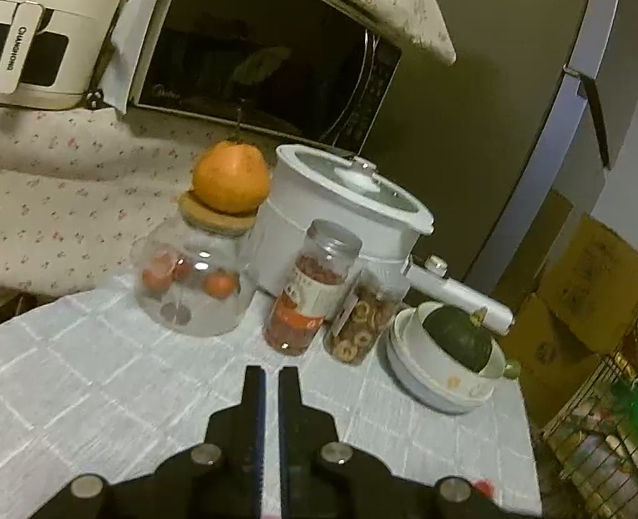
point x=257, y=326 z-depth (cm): 44.8
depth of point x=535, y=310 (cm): 104.5
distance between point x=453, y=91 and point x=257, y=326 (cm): 68.2
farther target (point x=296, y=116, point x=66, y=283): point x=296, y=116
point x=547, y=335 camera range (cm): 100.8
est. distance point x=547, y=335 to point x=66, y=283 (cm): 121.7
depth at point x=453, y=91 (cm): 77.4
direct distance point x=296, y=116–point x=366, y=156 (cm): 37.7
